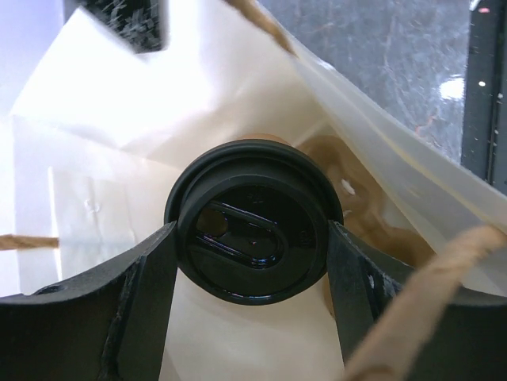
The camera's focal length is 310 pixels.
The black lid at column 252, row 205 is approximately 7.5 centimetres in width.
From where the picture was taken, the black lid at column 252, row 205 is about 13.7 centimetres away.
